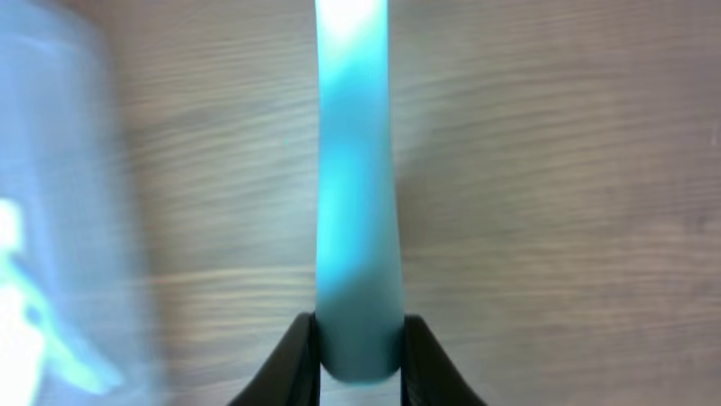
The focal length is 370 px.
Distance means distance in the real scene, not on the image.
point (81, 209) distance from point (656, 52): 41 cm
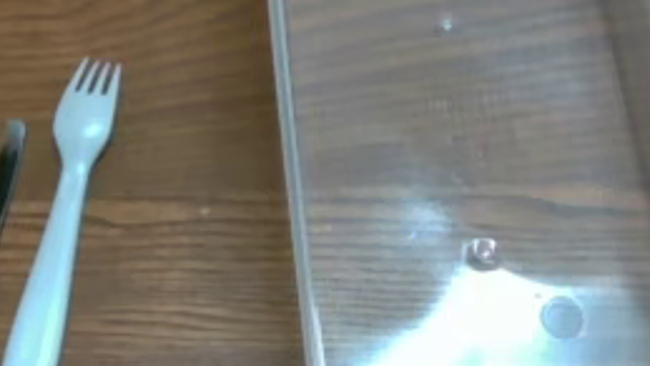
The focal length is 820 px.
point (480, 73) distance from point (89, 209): 19 cm
